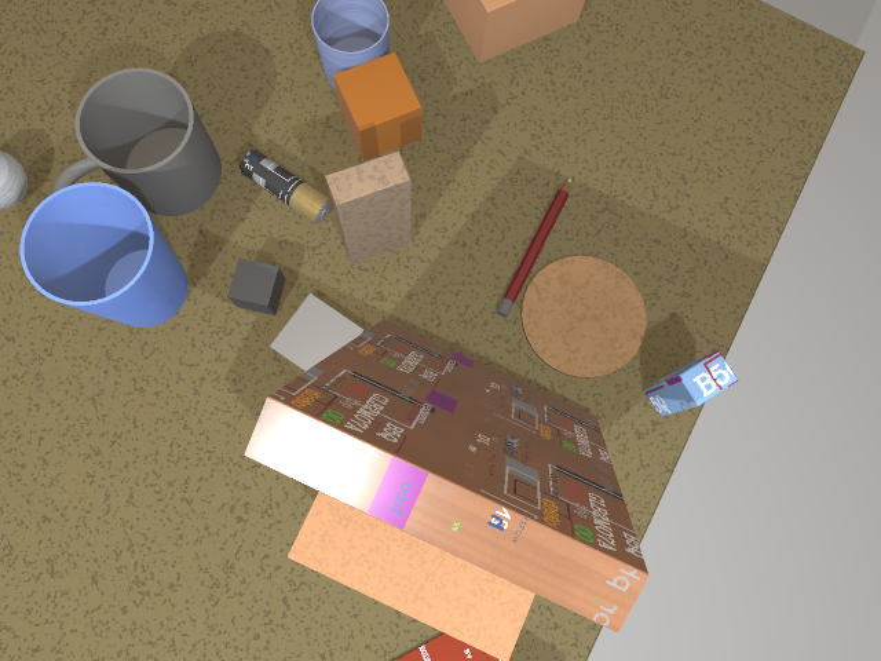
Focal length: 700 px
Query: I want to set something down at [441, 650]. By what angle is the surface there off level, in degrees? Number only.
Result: 30
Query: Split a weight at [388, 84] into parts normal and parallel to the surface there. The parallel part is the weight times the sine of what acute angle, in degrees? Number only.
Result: 0
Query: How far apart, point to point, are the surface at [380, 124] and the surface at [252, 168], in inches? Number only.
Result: 3.9
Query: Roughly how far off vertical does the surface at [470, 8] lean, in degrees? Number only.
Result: 0
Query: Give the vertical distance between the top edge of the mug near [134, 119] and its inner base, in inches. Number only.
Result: 2.8
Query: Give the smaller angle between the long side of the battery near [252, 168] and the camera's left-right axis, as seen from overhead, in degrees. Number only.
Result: 34
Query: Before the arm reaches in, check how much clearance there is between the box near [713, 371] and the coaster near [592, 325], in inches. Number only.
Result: 0.9
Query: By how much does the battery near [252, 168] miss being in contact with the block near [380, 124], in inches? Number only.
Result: 1.7
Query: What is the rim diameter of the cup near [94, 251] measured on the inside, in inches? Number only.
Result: 2.9
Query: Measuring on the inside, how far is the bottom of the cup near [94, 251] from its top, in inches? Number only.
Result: 3.6
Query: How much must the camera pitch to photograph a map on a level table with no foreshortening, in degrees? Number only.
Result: 13
